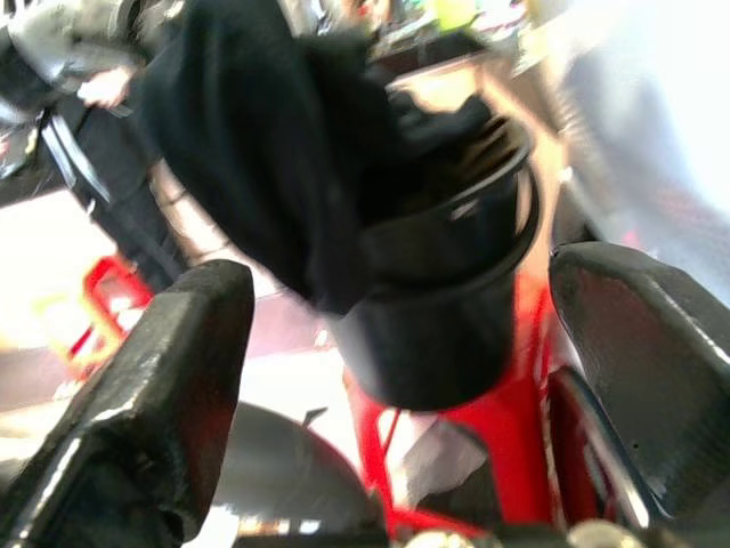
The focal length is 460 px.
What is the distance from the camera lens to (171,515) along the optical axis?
0.065 meters

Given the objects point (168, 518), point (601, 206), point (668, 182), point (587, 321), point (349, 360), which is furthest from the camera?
point (349, 360)

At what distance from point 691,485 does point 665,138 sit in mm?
194

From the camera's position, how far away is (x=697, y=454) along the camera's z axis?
6.4 cm

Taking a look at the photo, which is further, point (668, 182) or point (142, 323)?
point (668, 182)

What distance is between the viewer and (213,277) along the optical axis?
0.268 feet

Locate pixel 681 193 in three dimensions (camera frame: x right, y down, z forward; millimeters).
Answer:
(152, -36, 221)

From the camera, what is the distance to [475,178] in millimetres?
391

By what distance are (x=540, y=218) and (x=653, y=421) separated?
1.292 ft

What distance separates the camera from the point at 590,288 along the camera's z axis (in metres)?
0.087

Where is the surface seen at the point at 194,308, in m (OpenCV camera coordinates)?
(-0.026, 0.006, 0.070)

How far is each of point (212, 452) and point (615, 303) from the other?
0.228ft

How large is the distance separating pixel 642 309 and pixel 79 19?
1.078ft

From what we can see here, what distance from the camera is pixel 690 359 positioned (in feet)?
0.202

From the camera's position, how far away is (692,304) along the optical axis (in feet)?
0.220

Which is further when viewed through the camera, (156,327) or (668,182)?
(668,182)

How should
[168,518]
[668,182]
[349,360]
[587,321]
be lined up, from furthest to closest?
[349,360] > [668,182] > [587,321] > [168,518]

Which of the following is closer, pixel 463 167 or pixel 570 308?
pixel 570 308

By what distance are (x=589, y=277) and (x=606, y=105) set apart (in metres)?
0.229

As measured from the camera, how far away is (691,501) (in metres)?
0.065

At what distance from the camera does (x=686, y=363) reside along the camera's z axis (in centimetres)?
6.2

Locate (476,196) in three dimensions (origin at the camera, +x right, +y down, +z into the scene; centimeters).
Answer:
(8.7, -5.6, 36.2)

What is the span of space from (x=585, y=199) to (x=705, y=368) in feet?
1.396
